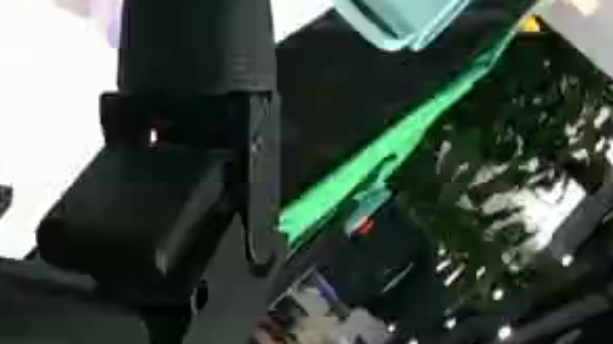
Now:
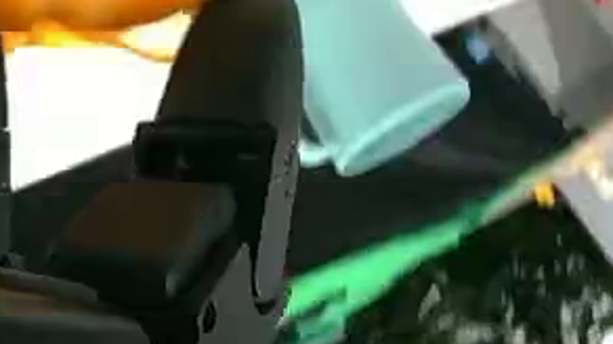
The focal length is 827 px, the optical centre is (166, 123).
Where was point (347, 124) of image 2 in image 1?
[416, 17]
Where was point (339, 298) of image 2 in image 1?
[387, 163]
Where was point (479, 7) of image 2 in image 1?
out of view
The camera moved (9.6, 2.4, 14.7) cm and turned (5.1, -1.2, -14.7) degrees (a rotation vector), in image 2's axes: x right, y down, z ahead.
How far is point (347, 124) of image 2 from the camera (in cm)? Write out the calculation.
Match in image 1: (416, 17)
Lens distortion: small
With the camera's turn undone = (416, 17) rotated by (-5.1, 1.2, 14.7) degrees = (443, 159)
Disparity in x = 443 − 347 = 96 px
Pixels from centre = 443 − 166 = 277 px
Depth = (focal length × move right − pixels from centre × move ahead) ÷ disparity = (827 × 9.6 − 277 × 14.7) ÷ 96 = (7939.2 − 4071.9) ÷ 96 = 3867.3 ÷ 96 = 40.3 cm
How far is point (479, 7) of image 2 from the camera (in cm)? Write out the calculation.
Match in image 1: out of view, so can't triangulate
Estimated depth ≈ 65.2 cm
